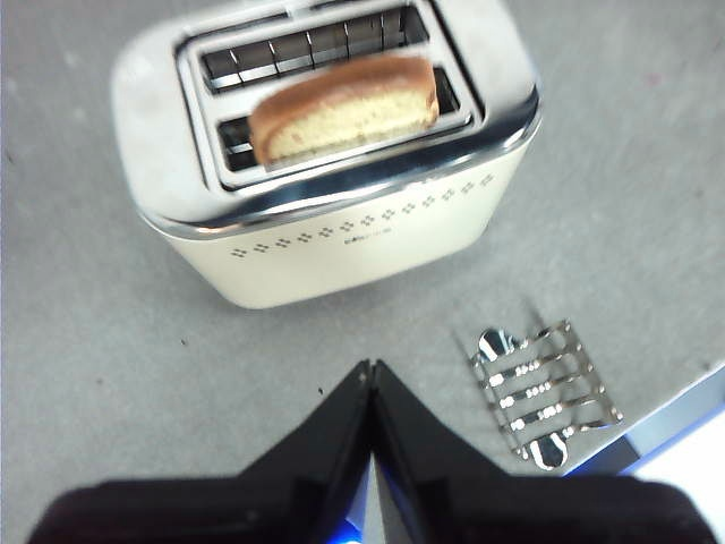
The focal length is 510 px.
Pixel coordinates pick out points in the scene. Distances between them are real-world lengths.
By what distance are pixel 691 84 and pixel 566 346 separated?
0.310m

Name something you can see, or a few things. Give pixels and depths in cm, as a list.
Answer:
- toaster [341, 238]: 32.4 cm

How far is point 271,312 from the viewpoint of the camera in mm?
446

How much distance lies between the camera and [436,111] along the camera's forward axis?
0.286 m

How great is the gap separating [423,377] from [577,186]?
0.231m

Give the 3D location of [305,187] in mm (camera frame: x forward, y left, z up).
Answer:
(278, 35, 46)

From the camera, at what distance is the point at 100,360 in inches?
17.07

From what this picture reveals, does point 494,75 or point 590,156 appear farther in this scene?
point 590,156

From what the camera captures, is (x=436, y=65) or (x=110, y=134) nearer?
(x=436, y=65)

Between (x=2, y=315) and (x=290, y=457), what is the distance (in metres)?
0.475

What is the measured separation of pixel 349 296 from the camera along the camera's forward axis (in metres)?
0.450

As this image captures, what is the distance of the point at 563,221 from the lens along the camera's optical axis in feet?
1.542

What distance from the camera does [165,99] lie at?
11.56 inches

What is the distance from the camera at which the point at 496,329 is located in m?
0.438

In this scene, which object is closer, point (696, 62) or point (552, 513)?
point (552, 513)

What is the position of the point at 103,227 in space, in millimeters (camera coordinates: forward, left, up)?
(474, 245, 42)

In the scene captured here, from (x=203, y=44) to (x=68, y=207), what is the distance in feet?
0.854

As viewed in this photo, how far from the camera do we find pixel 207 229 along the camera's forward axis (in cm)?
27.6
